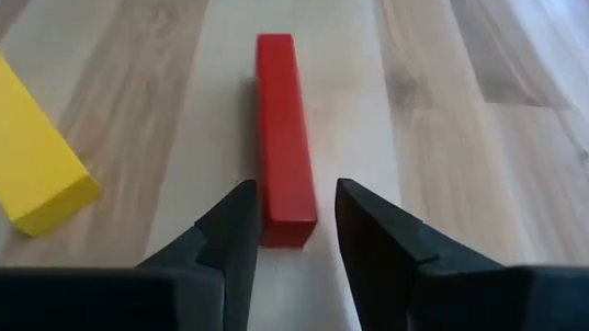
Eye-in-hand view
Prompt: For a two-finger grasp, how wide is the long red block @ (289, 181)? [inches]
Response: About 0.6 inches

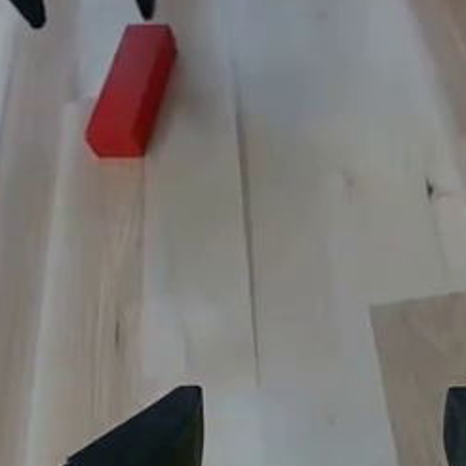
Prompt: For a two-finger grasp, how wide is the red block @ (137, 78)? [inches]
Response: About 1.1 inches

